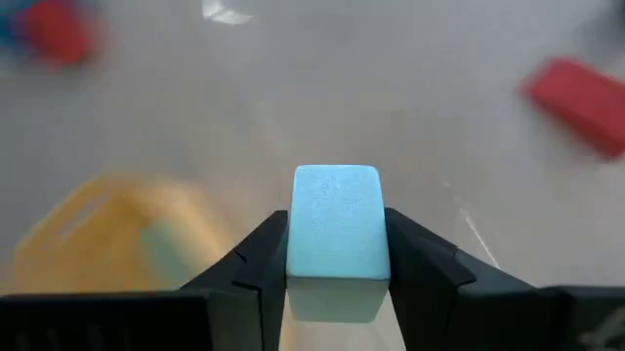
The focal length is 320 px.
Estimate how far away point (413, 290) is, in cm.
8.0
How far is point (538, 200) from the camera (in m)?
0.186
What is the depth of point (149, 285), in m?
0.218
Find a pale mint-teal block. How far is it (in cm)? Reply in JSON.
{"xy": [336, 222], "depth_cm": 9.5}
